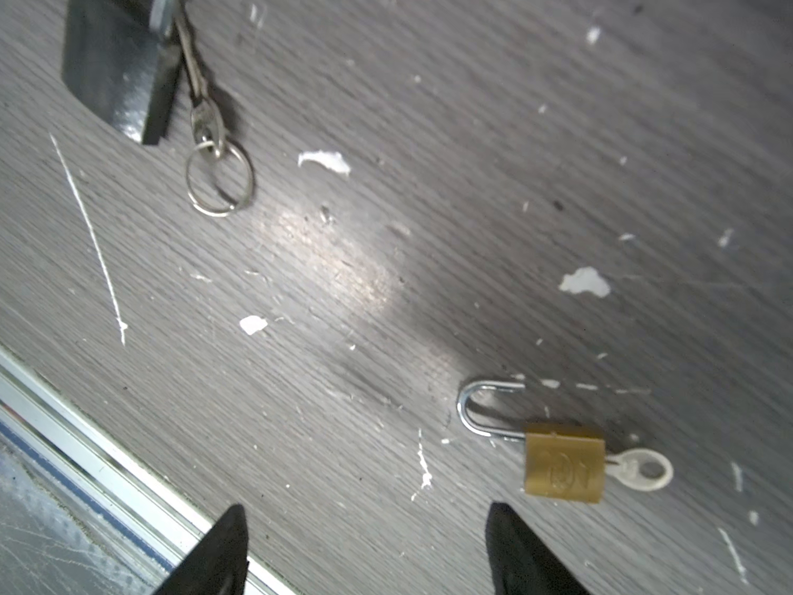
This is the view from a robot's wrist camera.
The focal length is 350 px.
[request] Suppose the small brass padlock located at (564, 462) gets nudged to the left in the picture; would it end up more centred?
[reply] Yes.
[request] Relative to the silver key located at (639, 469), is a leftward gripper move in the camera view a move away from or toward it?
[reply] Away from.
